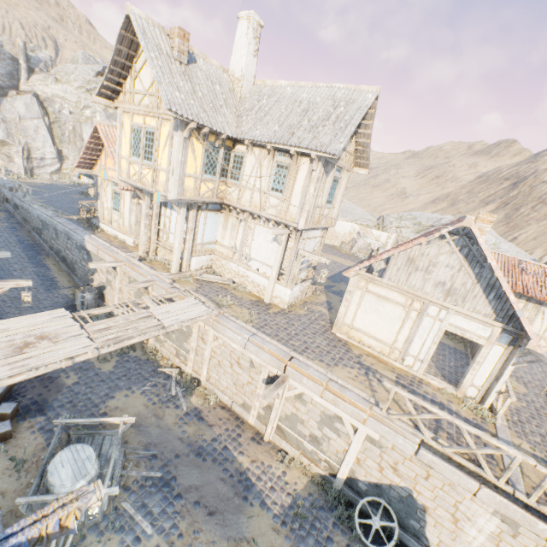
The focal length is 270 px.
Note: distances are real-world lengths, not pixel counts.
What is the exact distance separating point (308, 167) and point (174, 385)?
10523 mm

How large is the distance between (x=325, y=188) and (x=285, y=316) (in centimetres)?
604

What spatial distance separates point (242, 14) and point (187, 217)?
962 cm

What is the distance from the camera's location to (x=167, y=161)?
10938 mm

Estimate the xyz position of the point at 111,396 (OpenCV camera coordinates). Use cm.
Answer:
(-618, 468, 1044)

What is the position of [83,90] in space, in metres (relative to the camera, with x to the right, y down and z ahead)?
(-28.40, -27.38, 40.84)

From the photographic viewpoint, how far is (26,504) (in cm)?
583

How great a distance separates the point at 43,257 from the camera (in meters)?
17.7

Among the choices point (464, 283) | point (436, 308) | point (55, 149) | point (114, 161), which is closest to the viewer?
point (464, 283)

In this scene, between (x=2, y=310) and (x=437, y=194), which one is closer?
(x=2, y=310)

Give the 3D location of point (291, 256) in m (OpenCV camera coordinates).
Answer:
(0.82, -0.78, 12.83)

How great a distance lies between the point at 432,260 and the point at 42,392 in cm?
1477

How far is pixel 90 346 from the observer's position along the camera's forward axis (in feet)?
25.1

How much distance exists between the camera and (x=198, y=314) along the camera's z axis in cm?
1055

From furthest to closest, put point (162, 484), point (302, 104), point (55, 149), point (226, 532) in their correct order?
point (55, 149) → point (302, 104) → point (162, 484) → point (226, 532)

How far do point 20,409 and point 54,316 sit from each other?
369 cm

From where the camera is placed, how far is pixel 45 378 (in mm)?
10500

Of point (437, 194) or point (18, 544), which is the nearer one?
point (18, 544)

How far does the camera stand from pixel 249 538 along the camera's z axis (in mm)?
7387

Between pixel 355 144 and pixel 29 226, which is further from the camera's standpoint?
pixel 29 226

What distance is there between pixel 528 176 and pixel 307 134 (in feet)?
234

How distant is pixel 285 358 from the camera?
31.0 feet

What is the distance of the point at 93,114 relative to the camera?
1587 inches
